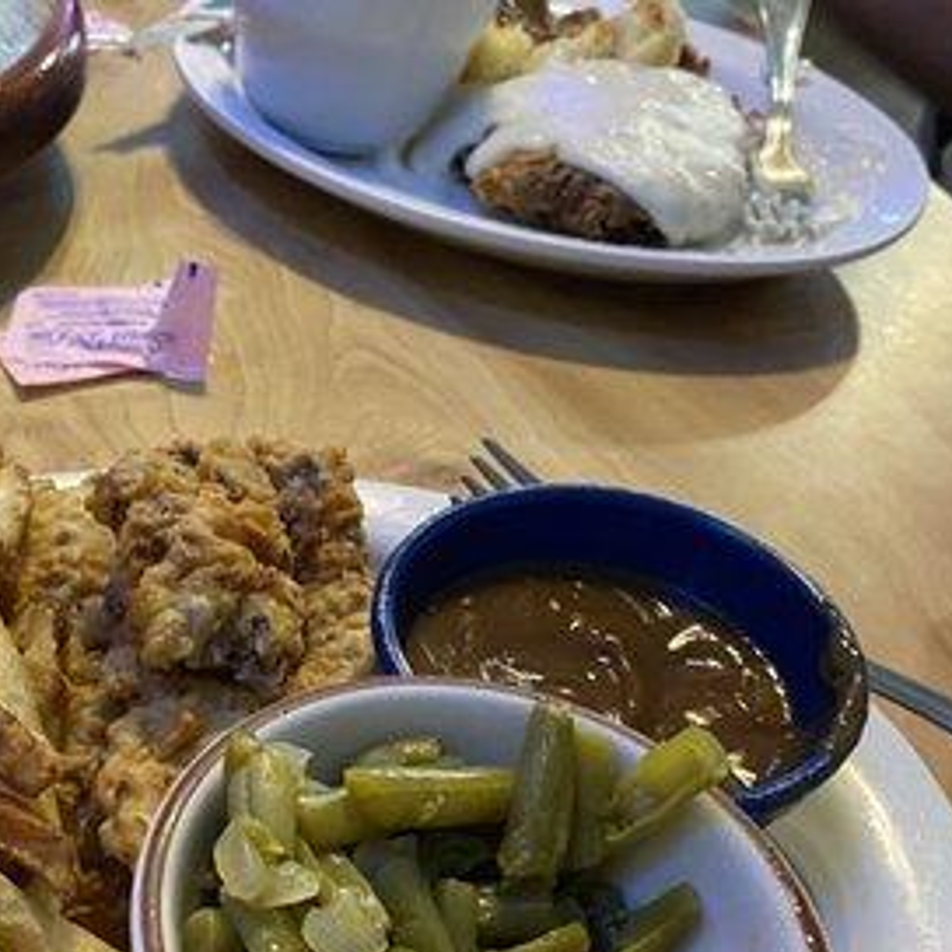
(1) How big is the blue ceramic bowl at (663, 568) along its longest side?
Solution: 98 millimetres.
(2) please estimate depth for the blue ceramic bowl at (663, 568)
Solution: 574 millimetres.
